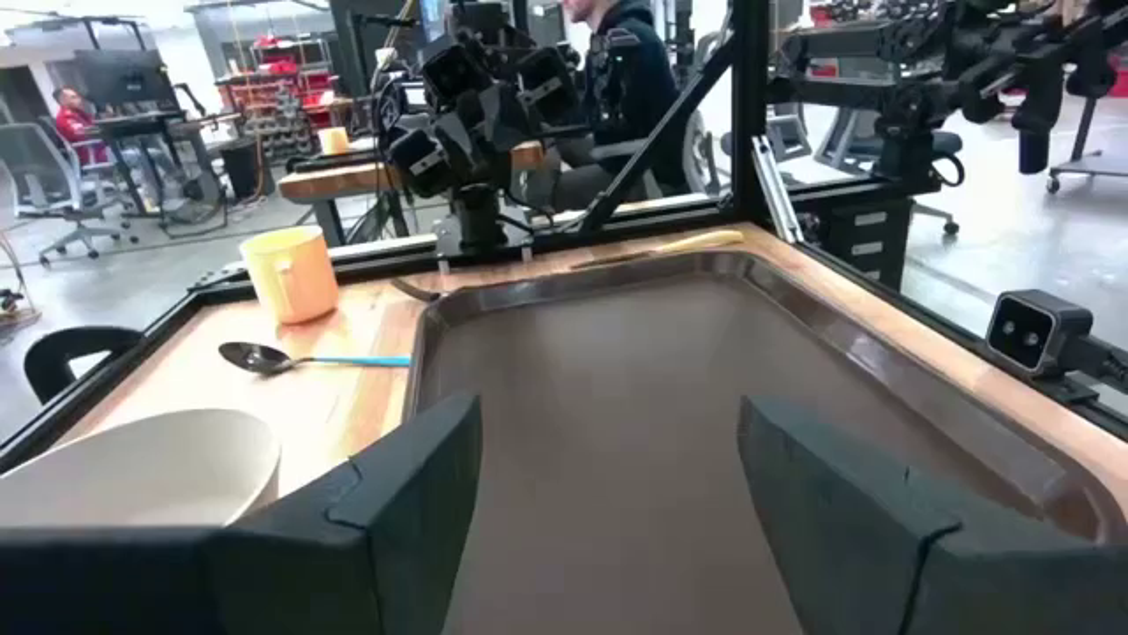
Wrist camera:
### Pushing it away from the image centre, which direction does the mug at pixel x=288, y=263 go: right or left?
left

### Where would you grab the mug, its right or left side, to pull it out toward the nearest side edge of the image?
left

